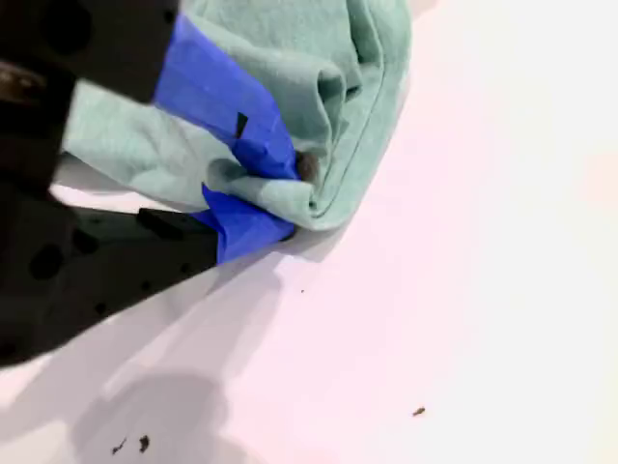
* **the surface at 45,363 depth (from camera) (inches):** 5.8
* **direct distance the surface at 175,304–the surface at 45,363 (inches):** 1.8
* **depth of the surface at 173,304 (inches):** 6.0
